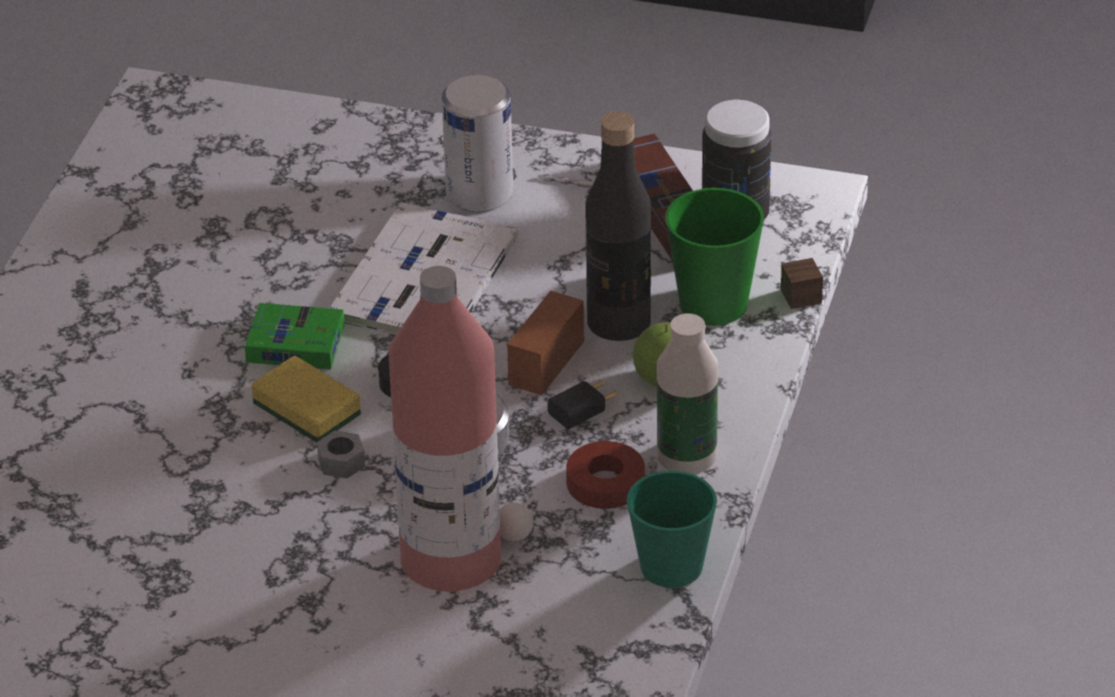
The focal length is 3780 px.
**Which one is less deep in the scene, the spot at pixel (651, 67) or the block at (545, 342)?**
It's the block at (545, 342).

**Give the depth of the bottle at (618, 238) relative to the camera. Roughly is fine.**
The depth is 3.4 m.

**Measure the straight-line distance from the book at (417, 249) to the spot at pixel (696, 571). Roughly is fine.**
The distance is about 0.5 m.

